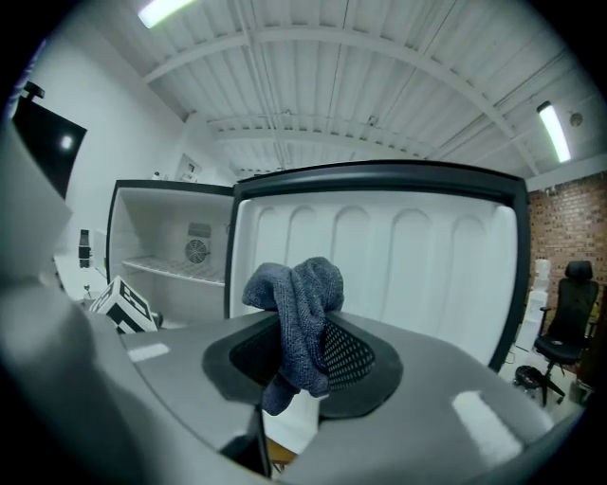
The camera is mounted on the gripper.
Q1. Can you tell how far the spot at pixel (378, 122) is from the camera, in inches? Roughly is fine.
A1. 60

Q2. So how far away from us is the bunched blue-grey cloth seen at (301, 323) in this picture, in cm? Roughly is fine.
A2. 9

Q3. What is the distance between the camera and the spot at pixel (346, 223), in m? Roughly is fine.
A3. 0.15

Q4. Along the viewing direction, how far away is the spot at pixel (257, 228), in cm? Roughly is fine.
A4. 21

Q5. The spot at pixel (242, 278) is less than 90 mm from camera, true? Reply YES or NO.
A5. NO

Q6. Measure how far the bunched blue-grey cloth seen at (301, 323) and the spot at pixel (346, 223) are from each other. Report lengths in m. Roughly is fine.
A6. 0.11

